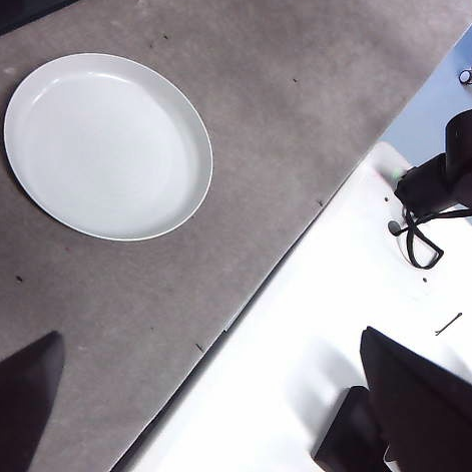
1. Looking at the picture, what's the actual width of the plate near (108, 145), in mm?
189
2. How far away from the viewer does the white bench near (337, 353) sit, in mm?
457
